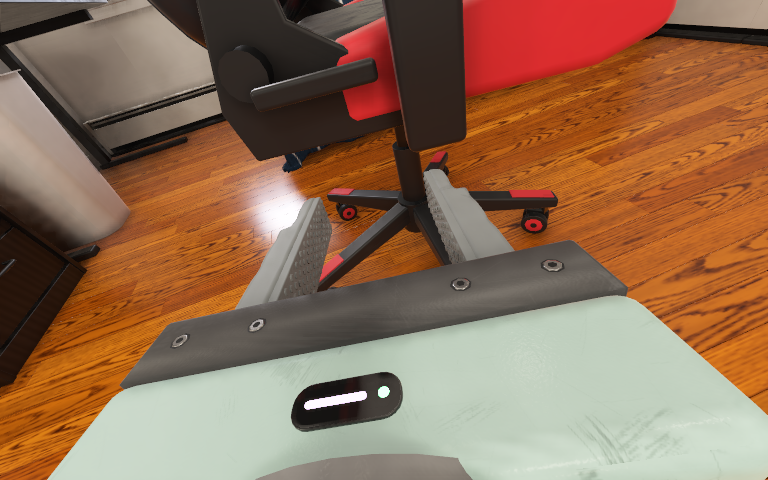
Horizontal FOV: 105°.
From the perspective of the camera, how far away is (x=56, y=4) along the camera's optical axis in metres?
1.185

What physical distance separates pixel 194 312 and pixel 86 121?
7.036 ft

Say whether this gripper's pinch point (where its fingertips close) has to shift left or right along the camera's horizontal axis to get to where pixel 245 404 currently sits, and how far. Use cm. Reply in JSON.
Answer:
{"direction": "left", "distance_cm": 2.0}

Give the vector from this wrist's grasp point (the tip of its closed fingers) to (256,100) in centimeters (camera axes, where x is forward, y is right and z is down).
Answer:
(9.1, -11.3, -10.6)

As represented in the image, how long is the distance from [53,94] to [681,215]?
308.9 centimetres

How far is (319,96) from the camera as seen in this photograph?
0.280 metres

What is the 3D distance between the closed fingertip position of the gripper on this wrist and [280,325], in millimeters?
123

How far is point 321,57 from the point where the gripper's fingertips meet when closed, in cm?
19.2

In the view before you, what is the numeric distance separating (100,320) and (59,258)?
36.0 centimetres

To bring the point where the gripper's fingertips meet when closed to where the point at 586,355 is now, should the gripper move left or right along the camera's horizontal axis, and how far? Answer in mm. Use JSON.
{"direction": "right", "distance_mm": 37}

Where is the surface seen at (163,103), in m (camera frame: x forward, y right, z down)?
(2.023, -1.501, -0.929)

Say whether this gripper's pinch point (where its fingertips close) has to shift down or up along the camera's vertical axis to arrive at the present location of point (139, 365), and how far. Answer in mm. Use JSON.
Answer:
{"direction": "down", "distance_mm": 53}

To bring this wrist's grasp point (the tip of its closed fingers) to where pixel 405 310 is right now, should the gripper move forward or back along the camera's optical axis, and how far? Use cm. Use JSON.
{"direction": "back", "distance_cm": 11.8}

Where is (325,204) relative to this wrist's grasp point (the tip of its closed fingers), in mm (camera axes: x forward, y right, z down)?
(887, -206, -104)

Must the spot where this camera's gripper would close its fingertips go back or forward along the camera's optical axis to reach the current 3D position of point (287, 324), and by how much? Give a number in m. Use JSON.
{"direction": "back", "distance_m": 0.113}

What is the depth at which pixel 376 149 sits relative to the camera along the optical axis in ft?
4.282

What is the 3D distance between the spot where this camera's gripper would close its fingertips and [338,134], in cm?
18.8

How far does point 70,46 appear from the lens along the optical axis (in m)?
1.770

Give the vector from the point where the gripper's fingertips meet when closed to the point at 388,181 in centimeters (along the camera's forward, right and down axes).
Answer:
(90.8, 2.2, -19.2)

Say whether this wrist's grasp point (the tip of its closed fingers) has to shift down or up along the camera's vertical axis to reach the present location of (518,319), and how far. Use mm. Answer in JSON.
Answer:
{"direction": "down", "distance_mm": 38}
